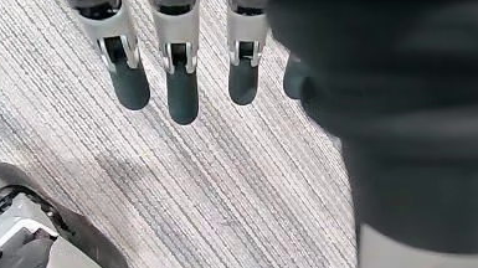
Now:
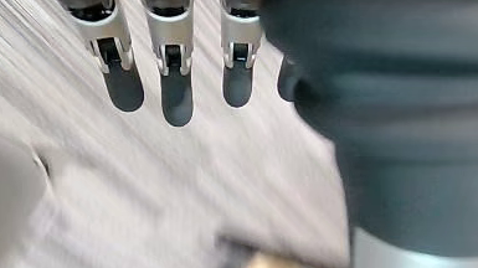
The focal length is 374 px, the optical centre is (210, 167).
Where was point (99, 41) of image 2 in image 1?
on the gripper
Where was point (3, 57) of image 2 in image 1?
[115, 149]
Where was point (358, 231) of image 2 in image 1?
on the gripper
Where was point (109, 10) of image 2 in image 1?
on the gripper
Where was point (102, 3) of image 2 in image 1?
on the gripper
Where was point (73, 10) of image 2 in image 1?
on the gripper
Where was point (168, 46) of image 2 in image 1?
on the gripper
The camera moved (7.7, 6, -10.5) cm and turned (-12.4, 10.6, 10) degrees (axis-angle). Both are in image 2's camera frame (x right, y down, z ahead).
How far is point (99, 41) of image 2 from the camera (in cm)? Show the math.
In image 1: it moves with the camera, so can't triangulate
Estimated depth ≈ 14.0 cm
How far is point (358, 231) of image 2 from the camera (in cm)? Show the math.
In image 1: it moves with the camera, so can't triangulate
Estimated depth ≈ 6.7 cm
